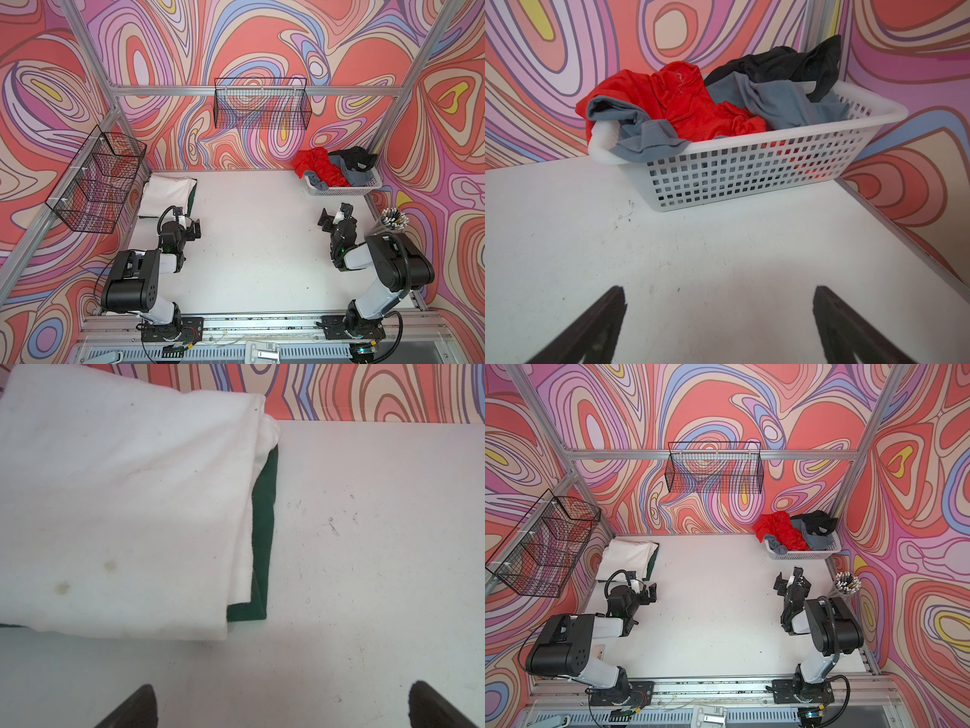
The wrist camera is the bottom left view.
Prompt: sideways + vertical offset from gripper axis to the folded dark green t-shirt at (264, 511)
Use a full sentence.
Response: Before approaching the folded dark green t-shirt at (264, 511), the arm must first move 11 millimeters to the left and 18 millimeters up.

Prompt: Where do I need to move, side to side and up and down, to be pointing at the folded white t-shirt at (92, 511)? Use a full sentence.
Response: Centering the claw on the folded white t-shirt at (92, 511) means moving it 113 millimeters to the left and 41 millimeters up.

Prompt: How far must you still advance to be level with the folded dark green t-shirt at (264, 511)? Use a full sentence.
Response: Moving straight along its axis, the tool tip reaches the level of the folded dark green t-shirt at (264, 511) after 167 millimeters.

